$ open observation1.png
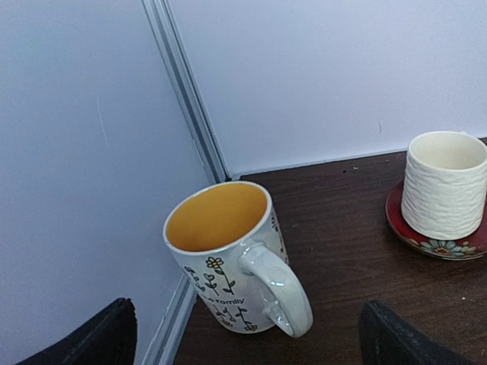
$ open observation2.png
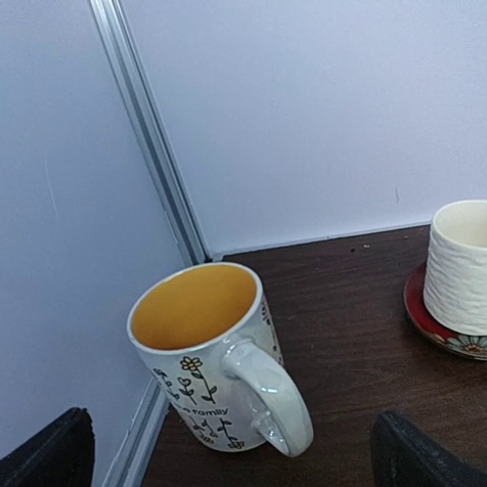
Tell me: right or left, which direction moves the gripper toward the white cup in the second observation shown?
right
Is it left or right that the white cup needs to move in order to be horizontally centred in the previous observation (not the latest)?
left
